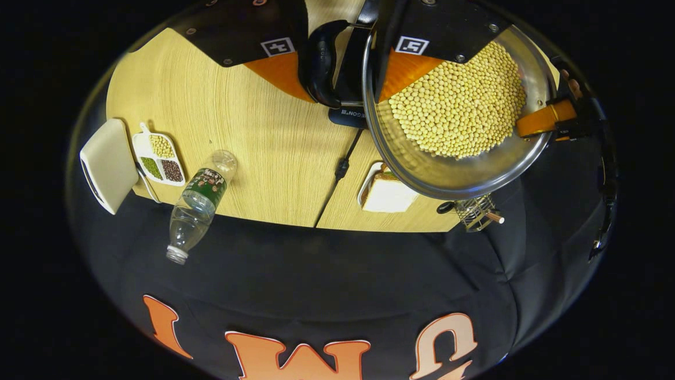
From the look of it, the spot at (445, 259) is 566 millimetres from the camera.
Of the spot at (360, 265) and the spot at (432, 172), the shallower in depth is the spot at (432, 172).
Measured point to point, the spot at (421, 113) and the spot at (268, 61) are 163 millimetres apart.
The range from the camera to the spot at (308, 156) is 354 millimetres.
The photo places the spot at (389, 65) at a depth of 78 millimetres.
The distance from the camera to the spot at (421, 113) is 174 millimetres.
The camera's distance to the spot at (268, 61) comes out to 72 millimetres.
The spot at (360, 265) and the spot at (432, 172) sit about 446 millimetres from each other.
